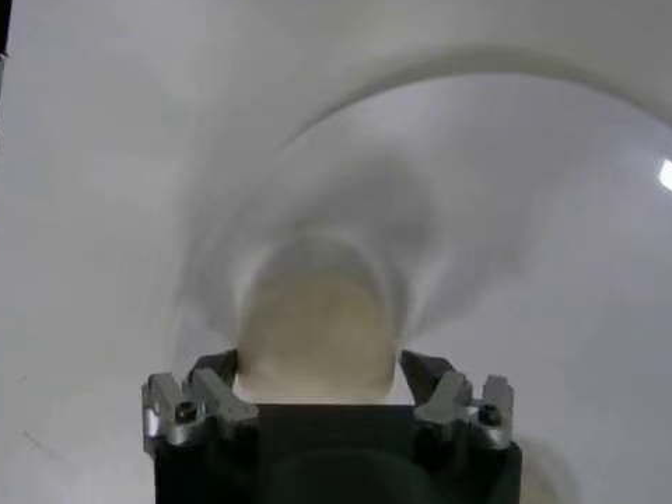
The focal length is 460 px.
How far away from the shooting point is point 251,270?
0.233 metres

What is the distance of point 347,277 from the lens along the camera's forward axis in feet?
0.782

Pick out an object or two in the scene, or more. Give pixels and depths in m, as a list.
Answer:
- baozi [317, 322]: 0.248 m

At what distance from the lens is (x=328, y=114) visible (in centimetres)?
24.3

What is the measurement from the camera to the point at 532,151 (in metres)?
0.235

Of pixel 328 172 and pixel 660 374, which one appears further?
pixel 660 374

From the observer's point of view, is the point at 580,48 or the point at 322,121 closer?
the point at 322,121

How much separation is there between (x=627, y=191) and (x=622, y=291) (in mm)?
53

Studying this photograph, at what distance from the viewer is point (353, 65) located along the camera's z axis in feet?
0.794

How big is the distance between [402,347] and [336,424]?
101mm

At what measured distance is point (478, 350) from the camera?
0.252 m

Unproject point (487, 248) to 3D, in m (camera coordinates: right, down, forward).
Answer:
(0.079, -0.002, 0.247)

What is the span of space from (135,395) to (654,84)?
0.323 m

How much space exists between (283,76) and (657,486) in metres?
0.298

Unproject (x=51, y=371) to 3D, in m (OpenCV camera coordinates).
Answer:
(-0.156, 0.066, 0.239)

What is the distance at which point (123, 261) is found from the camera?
23.9 centimetres

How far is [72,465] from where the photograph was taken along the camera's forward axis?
0.793 ft
